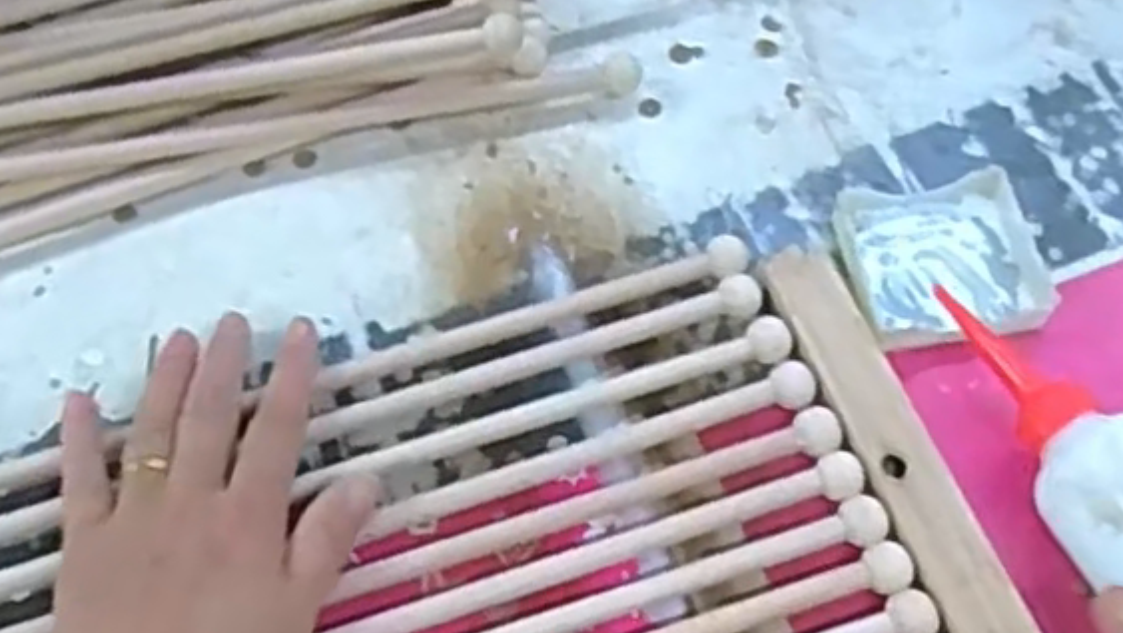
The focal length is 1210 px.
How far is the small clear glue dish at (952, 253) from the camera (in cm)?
51.5
